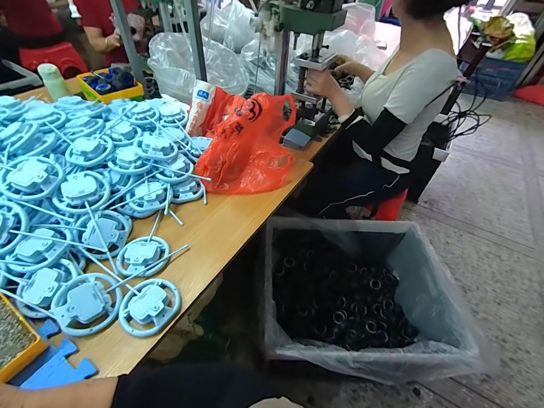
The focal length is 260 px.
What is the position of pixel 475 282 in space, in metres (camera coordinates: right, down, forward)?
(1.206, 0.465, 1.541)

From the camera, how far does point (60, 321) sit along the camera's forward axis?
453 mm

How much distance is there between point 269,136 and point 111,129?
42.6 centimetres

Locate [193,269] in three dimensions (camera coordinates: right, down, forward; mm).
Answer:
(-172, 142, 565)

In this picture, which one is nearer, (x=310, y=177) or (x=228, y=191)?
(x=228, y=191)

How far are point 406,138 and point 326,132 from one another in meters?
0.30

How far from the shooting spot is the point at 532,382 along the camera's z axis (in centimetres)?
121.1

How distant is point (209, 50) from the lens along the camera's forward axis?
102.4 cm

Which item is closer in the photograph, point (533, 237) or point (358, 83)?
point (358, 83)

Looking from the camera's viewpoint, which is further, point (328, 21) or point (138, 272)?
point (328, 21)

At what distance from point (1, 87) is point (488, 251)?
355.6cm

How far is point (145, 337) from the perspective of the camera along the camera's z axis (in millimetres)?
460

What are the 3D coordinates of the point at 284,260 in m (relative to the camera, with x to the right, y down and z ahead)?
(0.053, 0.238, 1.094)

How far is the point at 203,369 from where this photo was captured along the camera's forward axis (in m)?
0.32

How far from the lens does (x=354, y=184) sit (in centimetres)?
115.0

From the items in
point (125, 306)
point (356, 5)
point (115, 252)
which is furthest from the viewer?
point (356, 5)

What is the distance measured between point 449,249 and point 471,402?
0.91 meters

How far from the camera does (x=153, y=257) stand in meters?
0.56

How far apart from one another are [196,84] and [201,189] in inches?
13.76

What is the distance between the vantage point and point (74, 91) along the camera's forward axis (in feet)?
3.53

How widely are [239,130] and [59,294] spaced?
1.698 ft

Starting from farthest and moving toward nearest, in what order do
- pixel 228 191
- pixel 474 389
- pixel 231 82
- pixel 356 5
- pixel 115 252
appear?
pixel 356 5 > pixel 474 389 > pixel 231 82 > pixel 228 191 > pixel 115 252

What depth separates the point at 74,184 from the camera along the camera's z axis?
56.5cm
